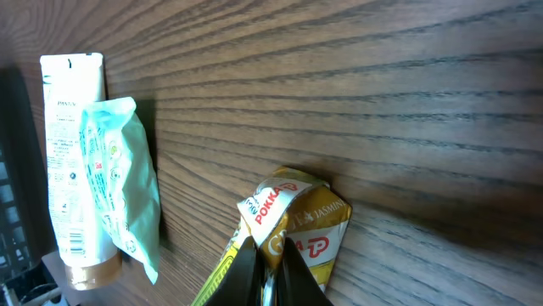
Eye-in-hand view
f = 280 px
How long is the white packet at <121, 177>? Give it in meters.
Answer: 0.120 m.
